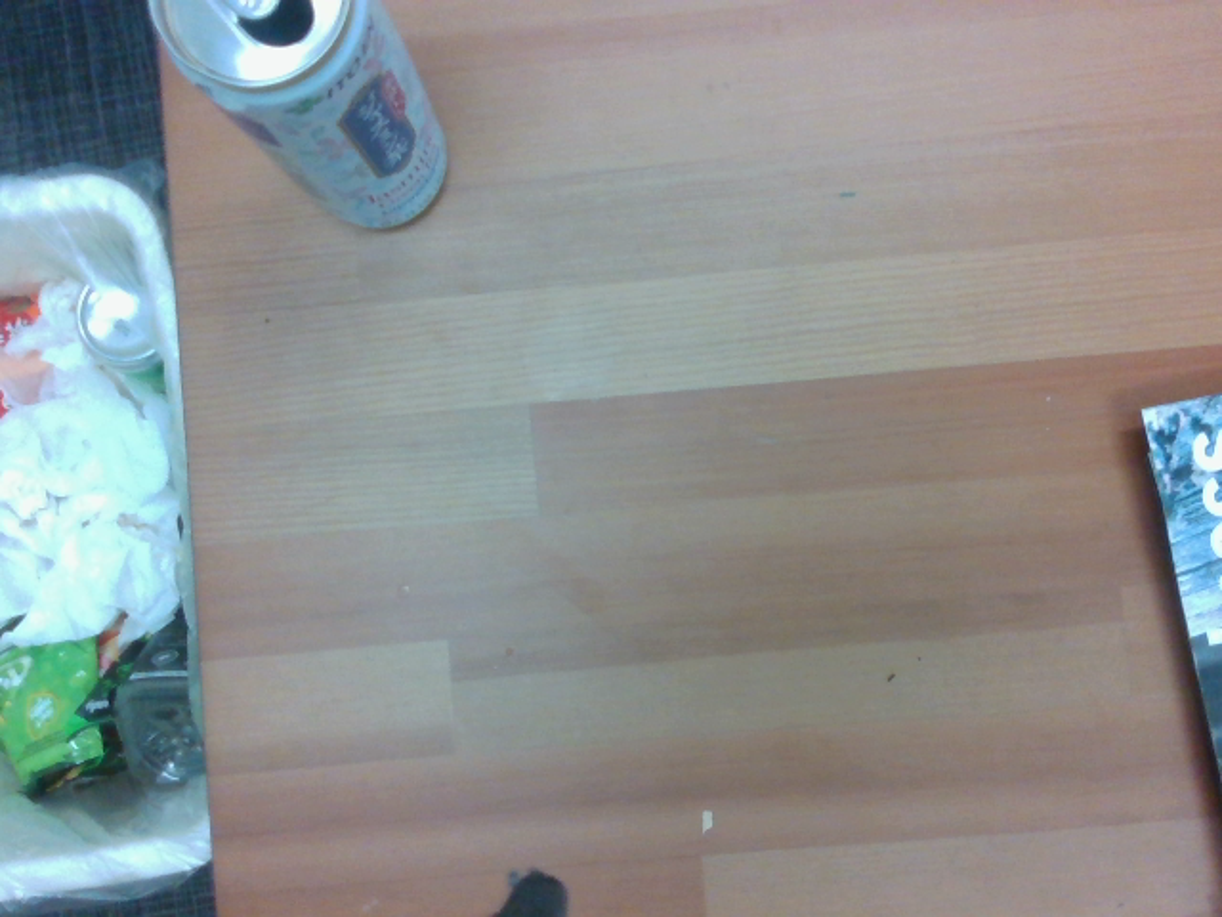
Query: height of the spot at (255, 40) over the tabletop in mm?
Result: about 135 mm
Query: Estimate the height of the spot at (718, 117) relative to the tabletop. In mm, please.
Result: about 0 mm
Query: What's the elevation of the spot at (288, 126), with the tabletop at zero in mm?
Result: about 115 mm
